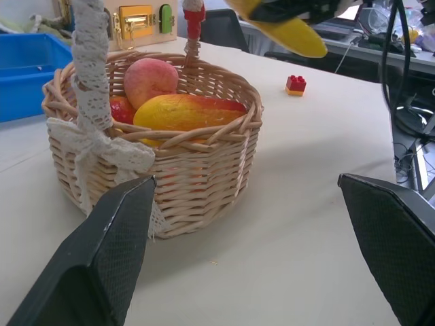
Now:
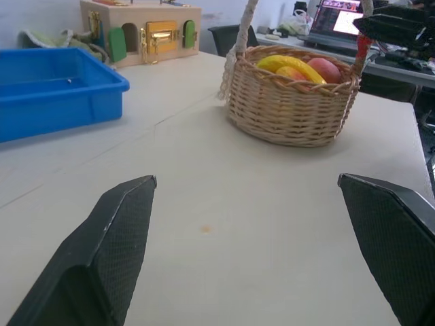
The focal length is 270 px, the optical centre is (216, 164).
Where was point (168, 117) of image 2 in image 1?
hidden
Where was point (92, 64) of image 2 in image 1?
[62, 50]
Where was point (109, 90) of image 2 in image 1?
hidden
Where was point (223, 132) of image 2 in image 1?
hidden
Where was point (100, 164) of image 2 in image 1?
hidden
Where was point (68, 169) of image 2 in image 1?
[32, 155]
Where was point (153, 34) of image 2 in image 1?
[127, 19]
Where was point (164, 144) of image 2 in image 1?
hidden
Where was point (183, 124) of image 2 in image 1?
hidden
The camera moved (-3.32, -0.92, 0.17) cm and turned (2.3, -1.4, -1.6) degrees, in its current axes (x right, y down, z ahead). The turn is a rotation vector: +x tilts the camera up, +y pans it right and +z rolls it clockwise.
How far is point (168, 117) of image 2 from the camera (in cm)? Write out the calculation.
Same point in image 1: hidden, so can't triangulate
Depth by eye ≈ 43.5 cm
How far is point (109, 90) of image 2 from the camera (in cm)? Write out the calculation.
Same point in image 1: hidden, so can't triangulate
Depth by eye ≈ 38.2 cm
